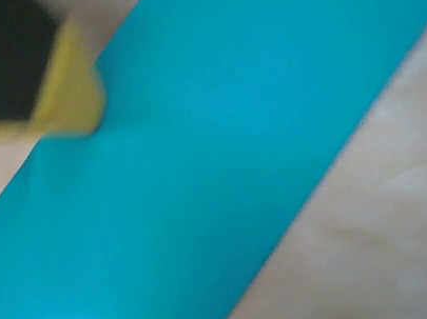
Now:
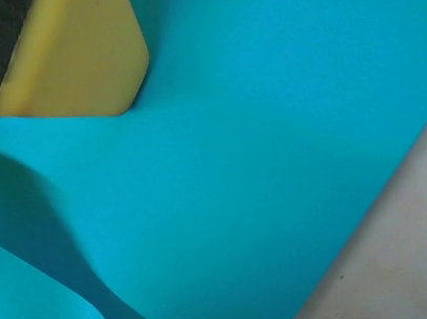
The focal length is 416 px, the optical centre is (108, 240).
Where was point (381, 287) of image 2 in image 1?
[342, 197]
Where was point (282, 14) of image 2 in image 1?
[290, 57]
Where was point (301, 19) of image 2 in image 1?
[300, 60]
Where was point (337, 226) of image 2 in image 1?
[320, 166]
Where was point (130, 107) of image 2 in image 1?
moved
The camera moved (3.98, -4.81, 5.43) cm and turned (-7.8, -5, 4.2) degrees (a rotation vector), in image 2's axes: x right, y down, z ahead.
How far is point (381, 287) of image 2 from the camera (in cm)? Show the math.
Match in image 1: (342, 197)
Lens distortion: small
Without the rotation = (342, 197) rotated by (7.8, 5, -4.2) degrees = (394, 114)
Shift in y = 114 − 287 = -173 px
Pixels from centre = 114 − 240 = -126 px
Depth = (focal length × move down − pixels from centre × move ahead) / shift = (416 × (-4.81) − (-126) × 5.43) / (-173) = (-2000.96 − (-684.18)) / (-173) = -1316.78 / (-173) = 7.6 cm
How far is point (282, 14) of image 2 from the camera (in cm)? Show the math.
Match in image 1: (290, 57)
Lens distortion: small
Without the rotation = (290, 57) rotated by (7.8, 5, -4.2) degrees = (334, -42)
Shift in y = -42 − 14 = -56 px
Pixels from centre = -42 − 240 = -282 px
Depth = (focal length × move down − pixels from centre × move ahead) / shift = (416 × (-4.81) − (-282) × 5.43) / (-56) = (-2000.96 − (-1531.26)) / (-56) = -469.7 / (-56) = 8.4 cm
